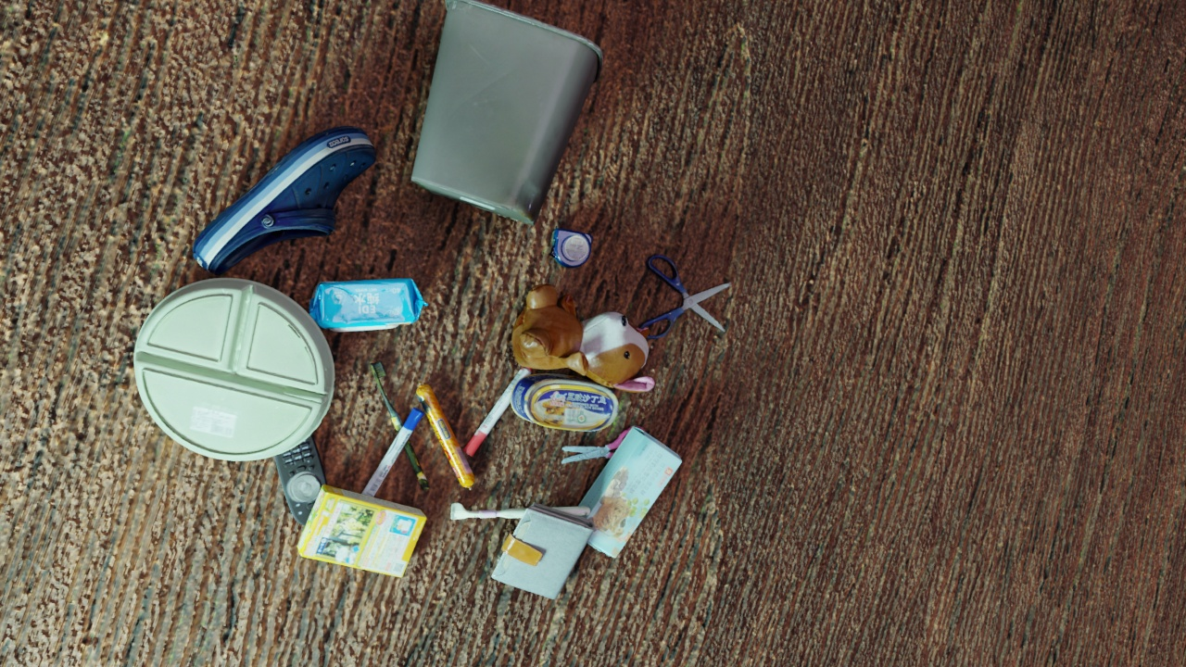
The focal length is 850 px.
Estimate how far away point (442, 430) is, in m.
1.129
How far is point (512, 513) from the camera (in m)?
1.150
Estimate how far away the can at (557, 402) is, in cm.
117.6
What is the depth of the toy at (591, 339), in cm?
115.1
